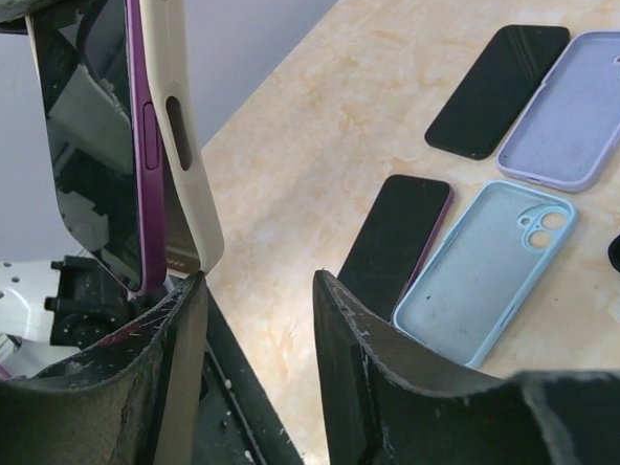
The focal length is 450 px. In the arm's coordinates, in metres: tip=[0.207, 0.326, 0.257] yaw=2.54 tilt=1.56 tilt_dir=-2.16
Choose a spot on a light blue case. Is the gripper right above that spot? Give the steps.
Light blue case: pixel (463, 300)
Going straight down, the gripper lands at: (261, 279)
Offset right in the picture: about 0.022 m
Offset up in the picture: about 0.093 m, ignoring height (the point only appears below the landing spot because of the viewpoint)
Picture right, in the arm's axes = (cos(yaw), sin(yaw)) = (cos(2.54), sin(2.54)) = (-0.824, 0.566)
Picture up, in the arm's axes = (-sin(yaw), cos(yaw)) = (-0.566, -0.824)
Move = offset right * picture right + offset up * picture up = 0.022 * (-0.824, 0.566) + 0.093 * (-0.566, -0.824) = (-0.071, -0.064) m
New position = tip + move = (0.207, 0.326) + (-0.071, -0.064) = (0.136, 0.262) m
Distance to move = sqrt((-0.071)^2 + (-0.064)^2) = 0.096 m
Lined up (within 0.02 m)? 0.096 >= 0.02, so no
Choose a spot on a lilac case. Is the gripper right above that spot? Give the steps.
Lilac case: pixel (582, 108)
Going straight down, the gripper lands at: (261, 279)
Offset right in the picture: about 0.158 m
Offset up in the picture: about 0.222 m
Picture right, in the arm's axes = (cos(yaw), sin(yaw)) = (cos(2.54), sin(2.54)) = (-0.824, 0.566)
Picture up, in the arm's axes = (-sin(yaw), cos(yaw)) = (-0.566, -0.824)
Move = offset right * picture right + offset up * picture up = 0.158 * (-0.824, 0.566) + 0.222 * (-0.566, -0.824) = (-0.256, -0.093) m
New position = tip + move = (0.207, 0.326) + (-0.256, -0.093) = (-0.049, 0.233) m
Distance to move = sqrt((-0.256)^2 + (-0.093)^2) = 0.272 m
Lined up (within 0.02 m)? 0.272 >= 0.02, so no
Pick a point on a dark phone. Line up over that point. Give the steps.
Dark phone: pixel (484, 106)
Going straight down, the gripper lands at: (261, 279)
Offset right in the picture: about 0.092 m
Offset up in the picture: about 0.268 m
Picture right, in the arm's axes = (cos(yaw), sin(yaw)) = (cos(2.54), sin(2.54)) = (-0.824, 0.566)
Picture up, in the arm's axes = (-sin(yaw), cos(yaw)) = (-0.566, -0.824)
Move = offset right * picture right + offset up * picture up = 0.092 * (-0.824, 0.566) + 0.268 * (-0.566, -0.824) = (-0.227, -0.169) m
New position = tip + move = (0.207, 0.326) + (-0.227, -0.169) = (-0.020, 0.157) m
Distance to move = sqrt((-0.227)^2 + (-0.169)^2) = 0.283 m
Lined up before the move (within 0.02 m)? 0.283 >= 0.02, so no
